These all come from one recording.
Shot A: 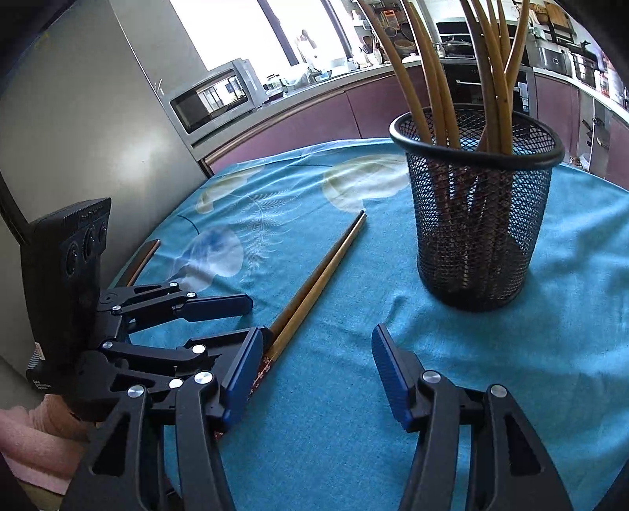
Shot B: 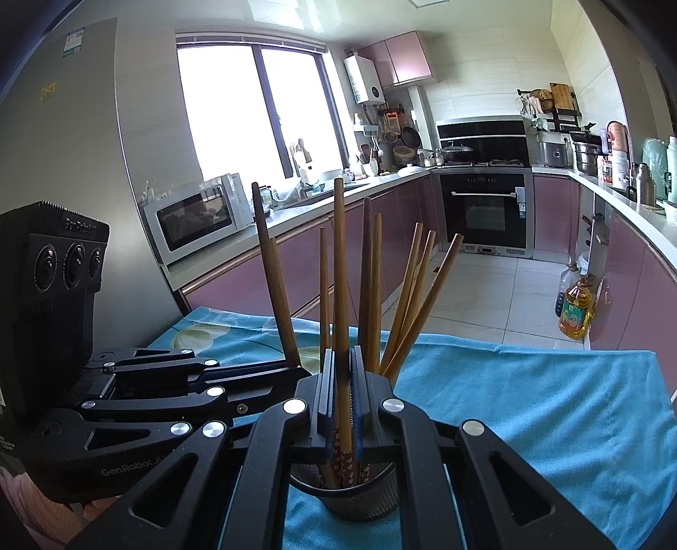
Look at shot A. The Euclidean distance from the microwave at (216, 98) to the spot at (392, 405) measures 103.4 centimeters.
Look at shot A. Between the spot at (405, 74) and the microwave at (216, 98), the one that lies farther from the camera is the microwave at (216, 98).
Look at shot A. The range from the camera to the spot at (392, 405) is 8.0 centimeters.
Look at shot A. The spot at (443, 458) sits 4.1 centimeters from the camera.
